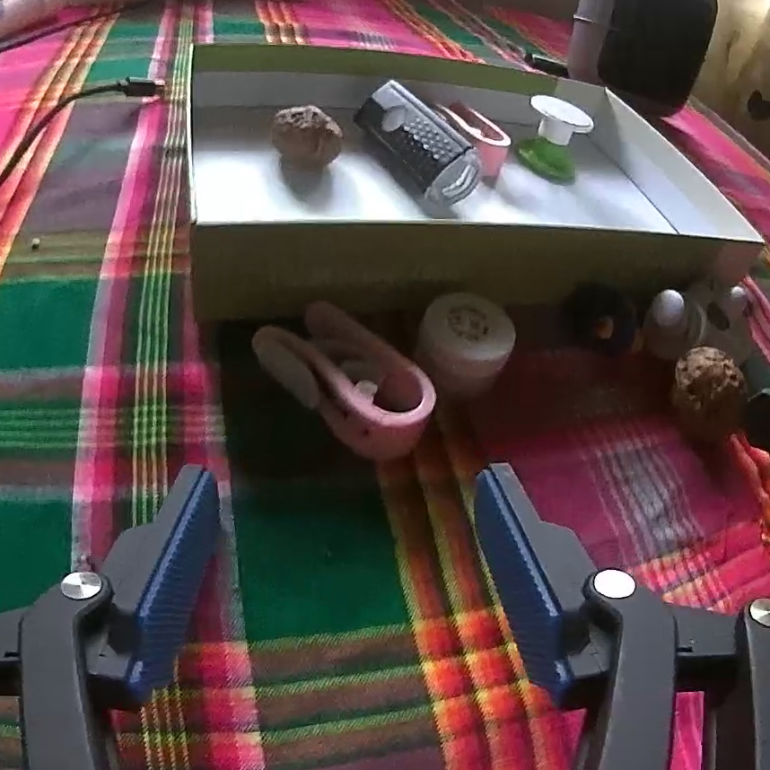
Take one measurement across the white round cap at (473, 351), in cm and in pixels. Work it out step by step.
Physical size ≈ 2.6 cm
Edge pixels: (421, 319), (502, 369)
Size in the image = √((502 - 421)² + (369 - 319)²) = 95 px
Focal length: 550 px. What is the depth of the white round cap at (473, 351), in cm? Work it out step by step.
Depth = focal length · physical size / size in the image = 550 · 2.6 / 95 = 15.1 cm
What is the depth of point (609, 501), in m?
0.142
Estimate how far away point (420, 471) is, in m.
0.140
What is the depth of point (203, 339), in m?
0.159
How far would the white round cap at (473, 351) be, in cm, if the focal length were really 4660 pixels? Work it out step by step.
Depth = focal length · physical size / size in the image = 4660 · 2.6 / 95 = 127.5 cm
